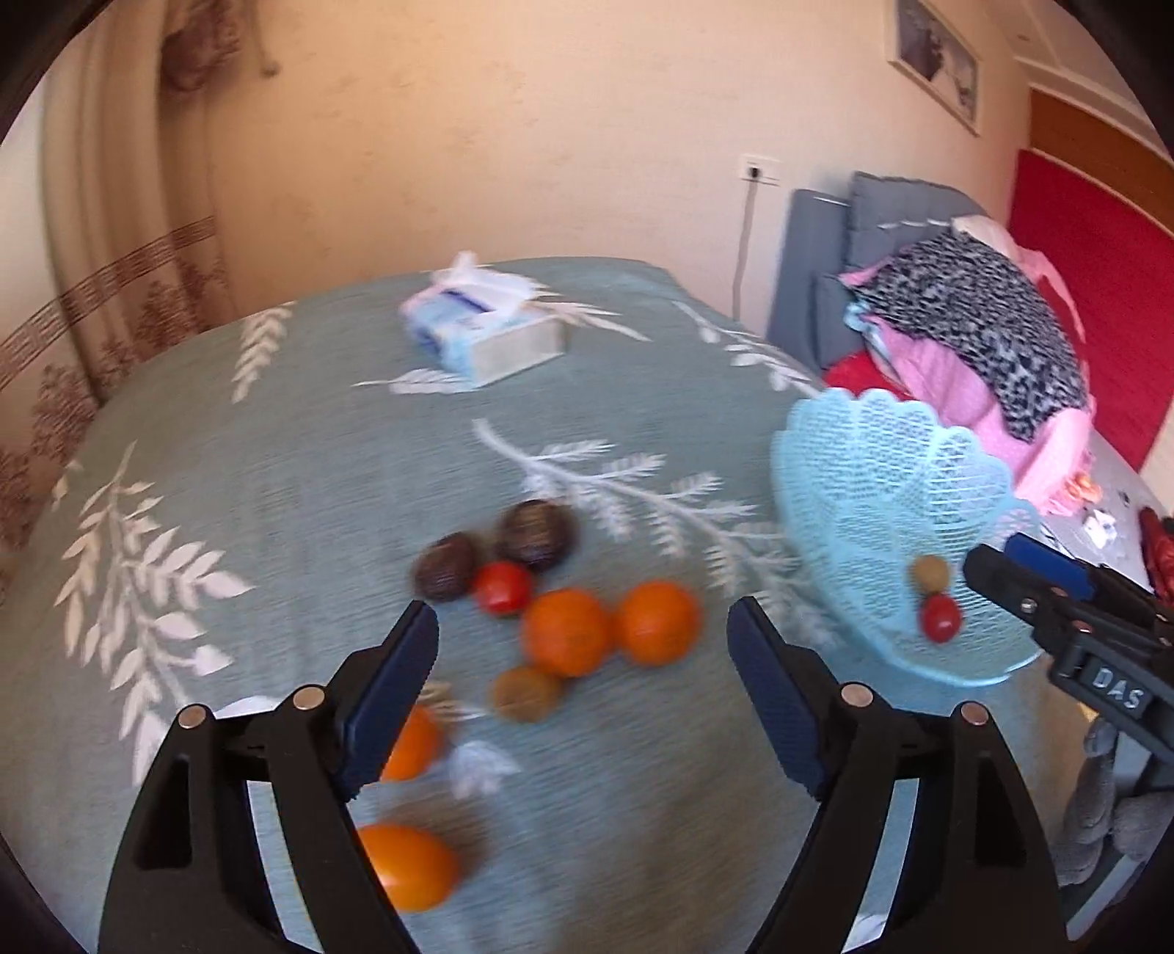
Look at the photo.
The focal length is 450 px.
Need the closer of the tomato located at x=503, y=588 and the light blue lattice basket to the camera.
the tomato
What's the actual width across the tomato located at x=503, y=588? Roughly is fine.
about 1 inch
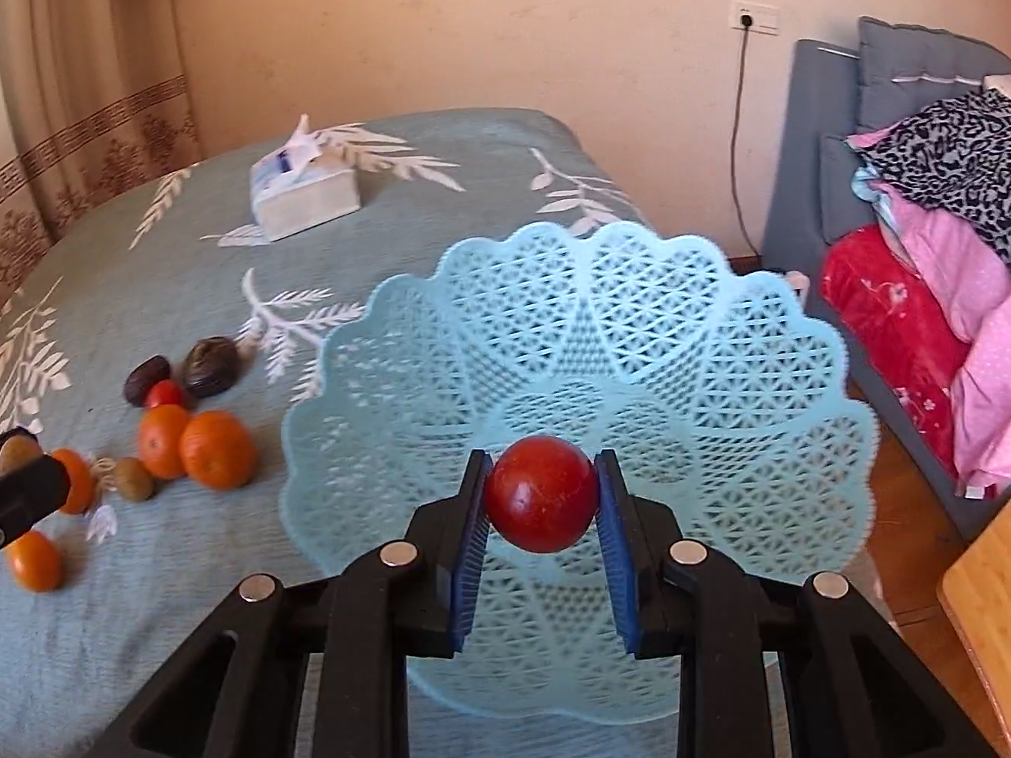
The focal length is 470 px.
Need the closer of the red tomato located at x=541, y=490 and the pale blue lattice basket to the camera.
the red tomato
What's the actual width across the red tomato located at x=541, y=490? Roughly is fine.
about 1 inch
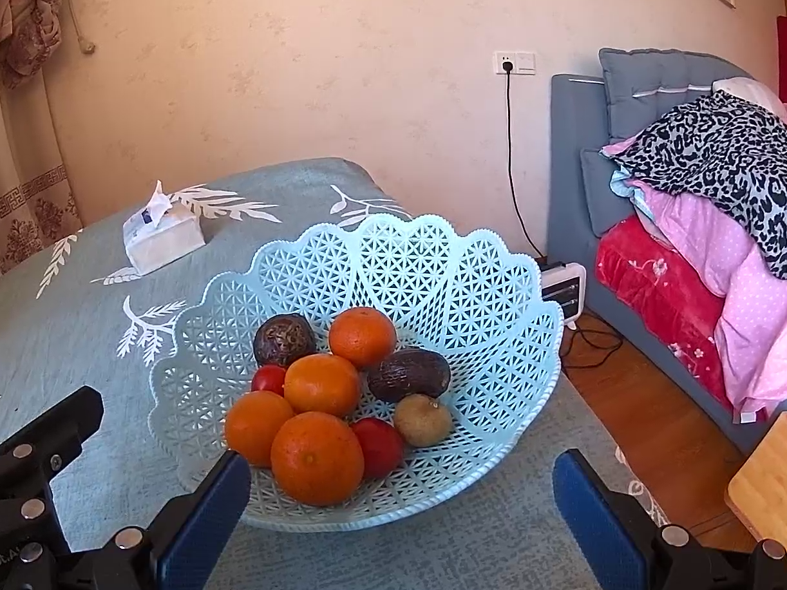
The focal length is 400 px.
Need the closer of the kiwi located at x=422, y=419 and the dark round fruit located at x=286, y=338 to the camera.
the kiwi
What's the actual width across the kiwi located at x=422, y=419? Roughly is fine.
about 1 inch
